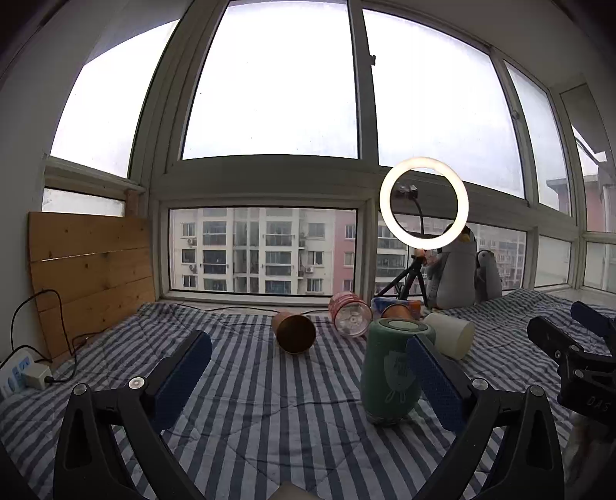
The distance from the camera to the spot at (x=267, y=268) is 0.766 m.
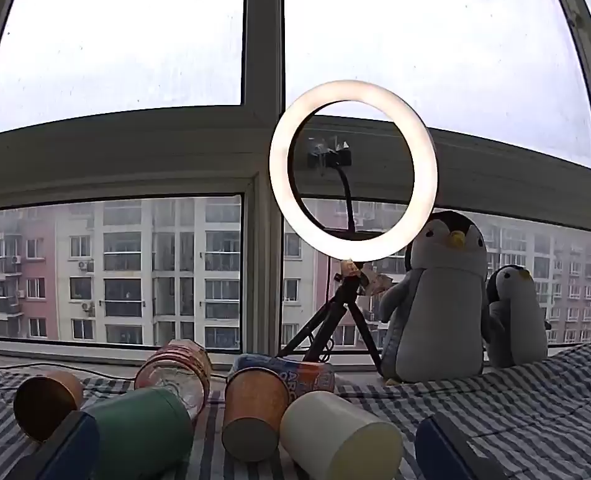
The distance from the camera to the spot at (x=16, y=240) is 0.645 m.
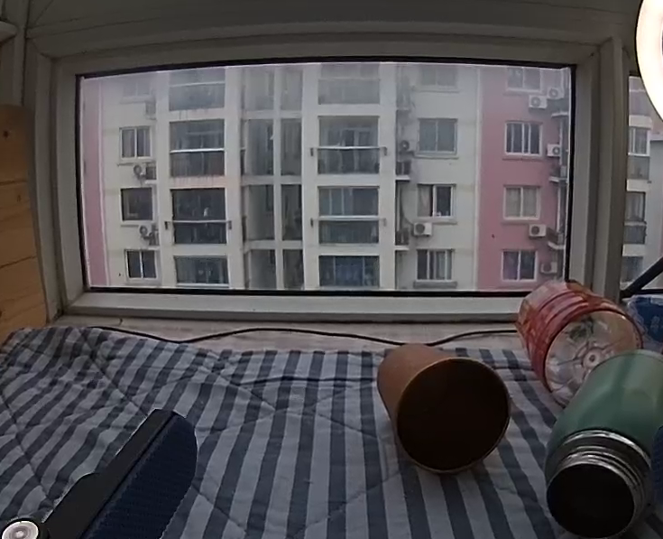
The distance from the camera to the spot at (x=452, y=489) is 0.301 m.
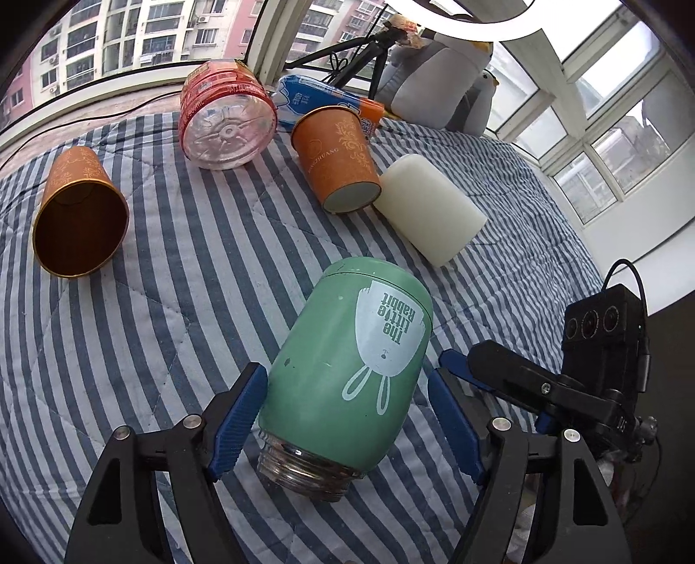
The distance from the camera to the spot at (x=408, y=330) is 0.119 m.
